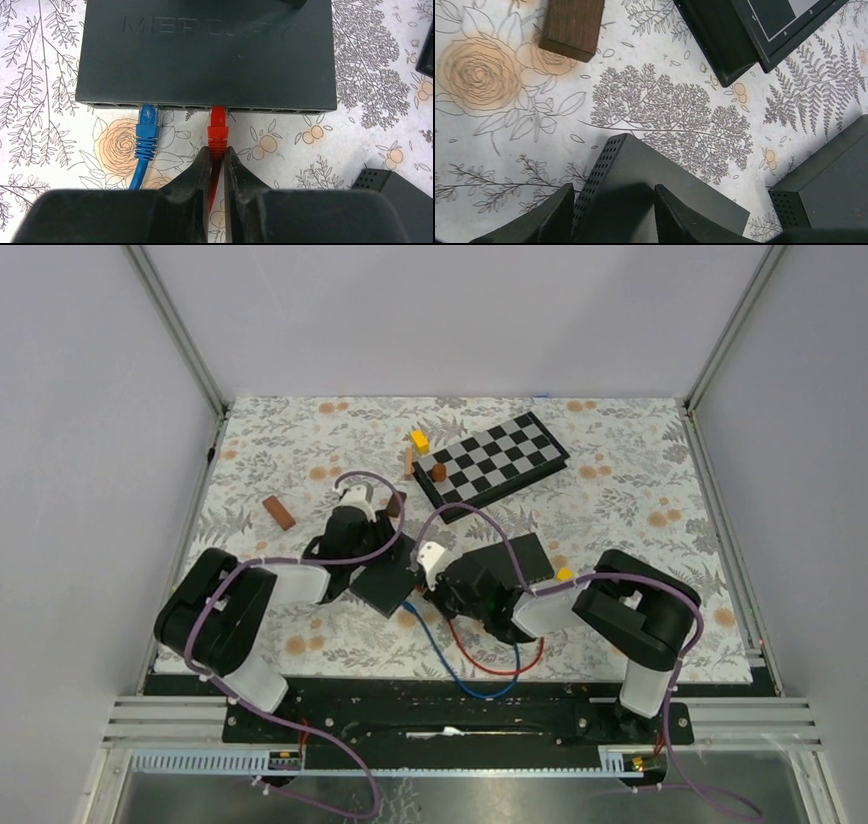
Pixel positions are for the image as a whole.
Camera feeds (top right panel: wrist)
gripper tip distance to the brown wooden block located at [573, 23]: 4 inches
